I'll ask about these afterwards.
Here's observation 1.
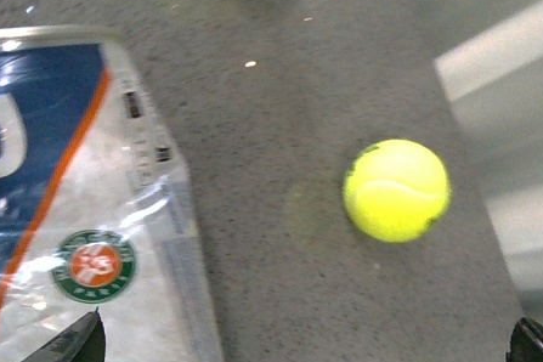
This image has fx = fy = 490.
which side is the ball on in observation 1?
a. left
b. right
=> b
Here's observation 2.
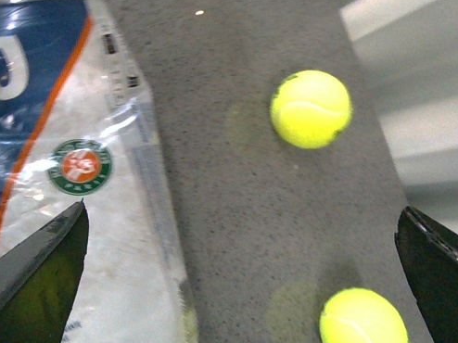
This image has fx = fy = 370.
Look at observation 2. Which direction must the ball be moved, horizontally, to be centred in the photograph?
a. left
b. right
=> a
